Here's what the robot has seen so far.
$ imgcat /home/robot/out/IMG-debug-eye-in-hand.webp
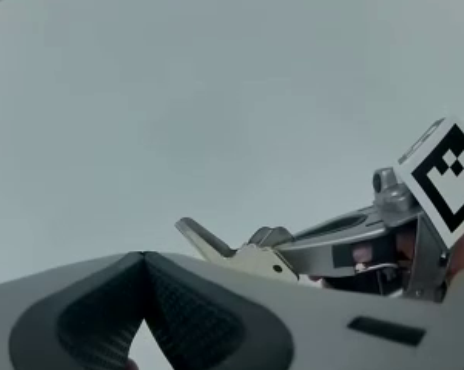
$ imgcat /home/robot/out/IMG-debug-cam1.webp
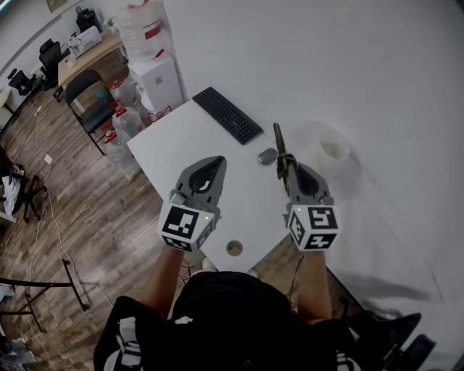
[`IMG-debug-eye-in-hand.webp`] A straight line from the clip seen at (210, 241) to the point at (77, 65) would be 23.4 inches long.
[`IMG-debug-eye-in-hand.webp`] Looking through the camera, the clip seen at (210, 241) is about 9.1 inches away.
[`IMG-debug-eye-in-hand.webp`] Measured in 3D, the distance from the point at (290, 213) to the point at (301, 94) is 11.0 inches.
